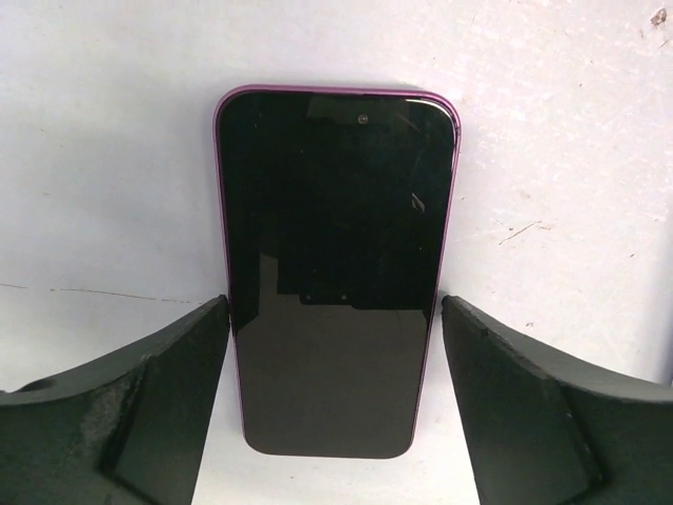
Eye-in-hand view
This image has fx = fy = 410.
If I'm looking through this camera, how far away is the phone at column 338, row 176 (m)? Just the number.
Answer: 0.125
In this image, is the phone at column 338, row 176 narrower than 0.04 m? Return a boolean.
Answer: False
